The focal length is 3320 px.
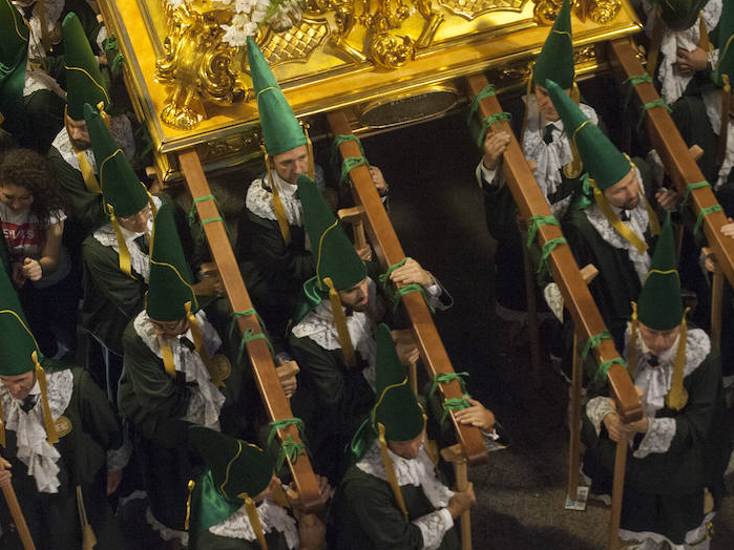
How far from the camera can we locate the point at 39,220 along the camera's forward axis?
16146 mm

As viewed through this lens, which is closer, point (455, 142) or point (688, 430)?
point (688, 430)

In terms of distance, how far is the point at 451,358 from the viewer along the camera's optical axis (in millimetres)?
17503

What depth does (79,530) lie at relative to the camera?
596 inches

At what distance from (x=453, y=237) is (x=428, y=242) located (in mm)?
153

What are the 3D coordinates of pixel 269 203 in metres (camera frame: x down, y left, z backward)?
(-0.34, 0.46, -15.61)

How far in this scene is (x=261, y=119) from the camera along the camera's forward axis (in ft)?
49.5

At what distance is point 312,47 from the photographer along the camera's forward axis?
16.4 m

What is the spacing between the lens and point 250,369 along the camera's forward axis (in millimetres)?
15059

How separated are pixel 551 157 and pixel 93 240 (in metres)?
2.26

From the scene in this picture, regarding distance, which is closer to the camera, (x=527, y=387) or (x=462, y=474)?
(x=462, y=474)

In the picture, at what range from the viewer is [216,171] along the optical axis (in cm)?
1653

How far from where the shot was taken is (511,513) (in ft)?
53.5

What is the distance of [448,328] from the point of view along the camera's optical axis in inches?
703

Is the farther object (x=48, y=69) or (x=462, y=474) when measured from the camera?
(x=48, y=69)

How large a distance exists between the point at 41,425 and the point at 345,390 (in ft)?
4.69

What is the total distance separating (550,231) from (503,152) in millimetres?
698

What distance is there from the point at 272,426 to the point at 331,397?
33.1 inches

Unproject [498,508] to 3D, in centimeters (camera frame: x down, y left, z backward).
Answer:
(115, -65, -1638)

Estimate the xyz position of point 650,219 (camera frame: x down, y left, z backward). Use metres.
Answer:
(-0.26, -1.33, -15.52)

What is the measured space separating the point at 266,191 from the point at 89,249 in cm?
87
